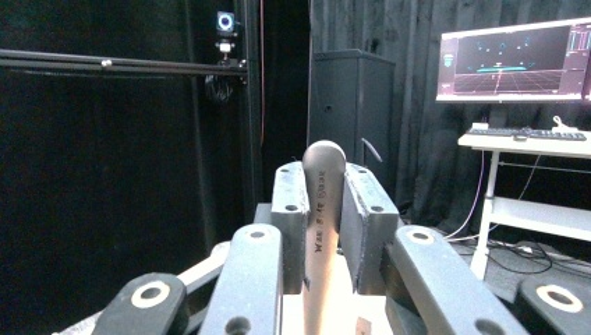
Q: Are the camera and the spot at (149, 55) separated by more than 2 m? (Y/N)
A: N
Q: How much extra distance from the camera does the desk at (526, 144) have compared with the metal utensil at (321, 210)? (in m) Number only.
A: 1.10
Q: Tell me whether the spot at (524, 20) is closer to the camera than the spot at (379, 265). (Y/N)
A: N
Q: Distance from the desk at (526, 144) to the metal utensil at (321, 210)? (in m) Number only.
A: 1.44
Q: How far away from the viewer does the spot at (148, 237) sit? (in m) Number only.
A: 1.26
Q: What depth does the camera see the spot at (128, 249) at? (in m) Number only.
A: 1.19
